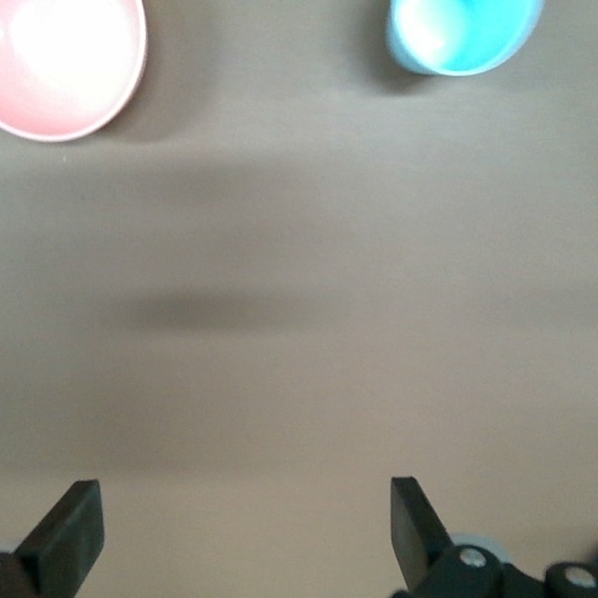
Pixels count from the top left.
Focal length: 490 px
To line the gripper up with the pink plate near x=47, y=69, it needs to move 15.6 centimeters left.
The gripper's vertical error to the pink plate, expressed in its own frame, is 20.9 centimeters up.
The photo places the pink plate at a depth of 35.3 centimeters.
